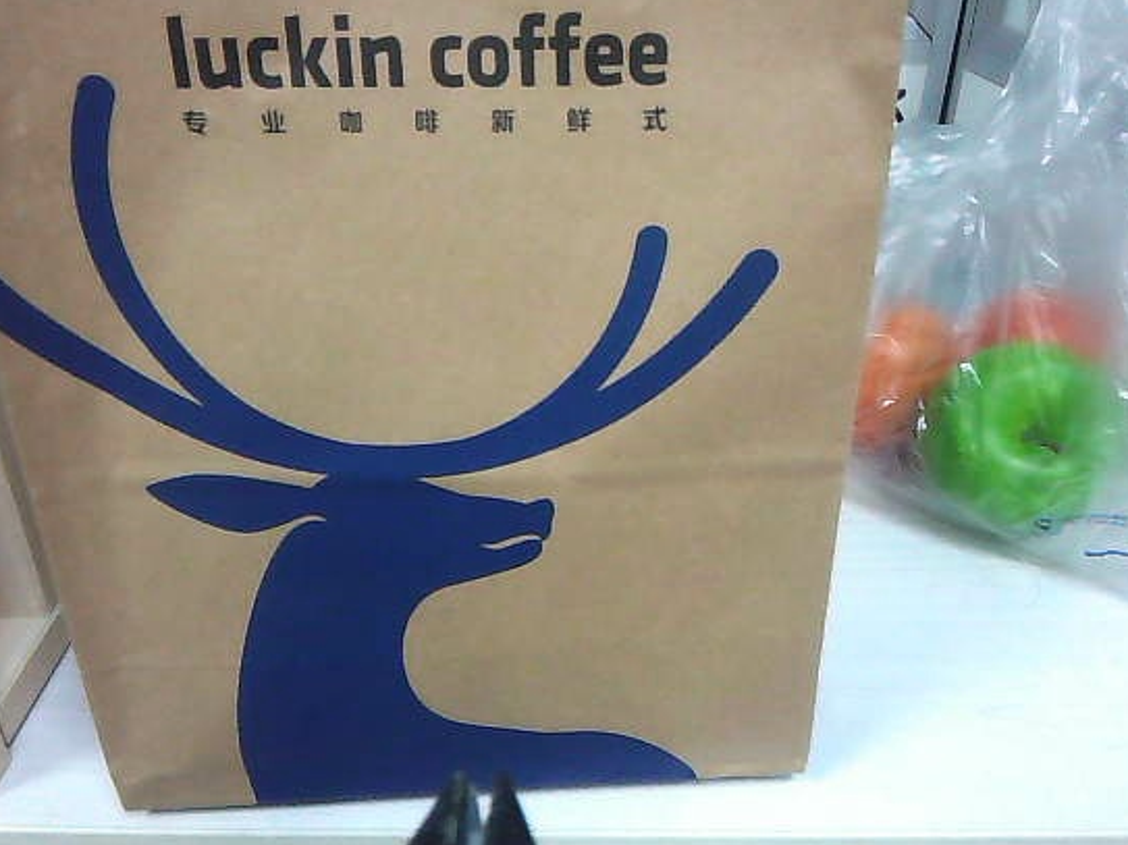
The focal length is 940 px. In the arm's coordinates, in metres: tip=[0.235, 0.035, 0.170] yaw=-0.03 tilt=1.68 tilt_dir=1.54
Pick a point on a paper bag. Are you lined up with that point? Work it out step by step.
Paper bag: pixel (414, 341)
Where the gripper would land if lowered straight down: below the picture
Gap right in the picture ≈ -0.031 m
Gap up in the picture ≈ 0.140 m
Picture right, in the arm's axes = (cos(yaw), sin(yaw)) = (cos(-0.03), sin(-0.03)) = (1.000, -0.030)
Picture up, in the arm's axes = (-sin(yaw), cos(yaw)) = (0.030, 1.000)
Move = gap right × picture right + gap up × picture up = -0.031 × (1.000, -0.030) + 0.140 × (0.030, 1.000) = (-0.027, 0.141) m
New position = tip + move = (0.235, 0.035) + (-0.027, 0.141) = (0.208, 0.176) m
Length of the move = √((-0.027)² + 0.141²) = 0.144 m
Lined up (within 0.02 m)? 0.144 ≥ 0.02, so no
